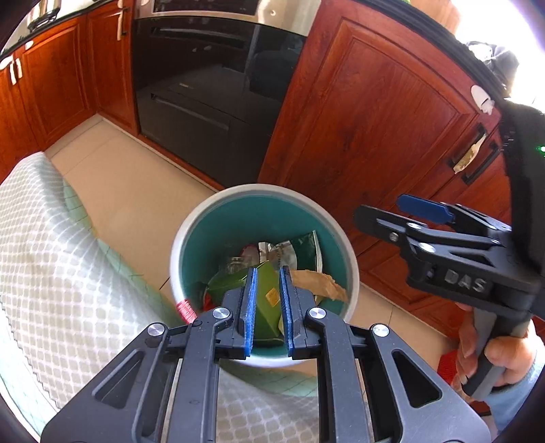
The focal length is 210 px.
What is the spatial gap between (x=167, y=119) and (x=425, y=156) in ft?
2.408

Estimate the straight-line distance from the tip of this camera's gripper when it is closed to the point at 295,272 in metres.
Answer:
0.174

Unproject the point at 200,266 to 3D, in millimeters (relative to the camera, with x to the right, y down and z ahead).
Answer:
(-101, 68, 303)

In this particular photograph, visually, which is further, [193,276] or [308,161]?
[308,161]

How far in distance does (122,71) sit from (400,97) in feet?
2.908

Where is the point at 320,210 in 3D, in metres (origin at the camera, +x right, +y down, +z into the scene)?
(0.078, -0.016, 0.296)

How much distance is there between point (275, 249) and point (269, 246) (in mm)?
16

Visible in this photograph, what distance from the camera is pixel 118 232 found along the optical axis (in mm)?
608

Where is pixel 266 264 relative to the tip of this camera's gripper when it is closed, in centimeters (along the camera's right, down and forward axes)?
(0.0, 2.6, 16.1)

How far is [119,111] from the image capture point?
0.692 metres

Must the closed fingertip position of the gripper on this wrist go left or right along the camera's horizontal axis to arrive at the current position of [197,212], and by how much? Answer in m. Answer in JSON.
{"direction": "left", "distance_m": 0.083}

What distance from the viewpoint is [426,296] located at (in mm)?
535

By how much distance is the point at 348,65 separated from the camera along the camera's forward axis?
262mm

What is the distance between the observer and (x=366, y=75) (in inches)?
10.20

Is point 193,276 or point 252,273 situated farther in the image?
point 193,276

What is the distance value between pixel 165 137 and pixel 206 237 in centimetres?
58.8

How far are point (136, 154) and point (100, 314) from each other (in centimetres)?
91.0

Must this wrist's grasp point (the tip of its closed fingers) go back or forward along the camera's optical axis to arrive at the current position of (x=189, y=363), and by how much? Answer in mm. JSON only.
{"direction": "back", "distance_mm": 81}

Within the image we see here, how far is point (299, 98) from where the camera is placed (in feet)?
1.155

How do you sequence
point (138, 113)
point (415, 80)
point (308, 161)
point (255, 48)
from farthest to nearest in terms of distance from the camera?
point (138, 113) > point (308, 161) > point (255, 48) > point (415, 80)

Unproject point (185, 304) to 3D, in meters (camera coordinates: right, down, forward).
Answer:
(-0.080, 0.083, 0.186)

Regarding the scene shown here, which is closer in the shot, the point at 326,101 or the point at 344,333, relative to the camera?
the point at 344,333

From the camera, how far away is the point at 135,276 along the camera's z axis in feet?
0.882

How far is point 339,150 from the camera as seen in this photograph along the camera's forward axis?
0.395 m

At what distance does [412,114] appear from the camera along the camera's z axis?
261 millimetres

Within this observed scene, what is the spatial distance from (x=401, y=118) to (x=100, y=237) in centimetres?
91.3

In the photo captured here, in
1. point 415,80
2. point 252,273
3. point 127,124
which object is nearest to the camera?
point 252,273
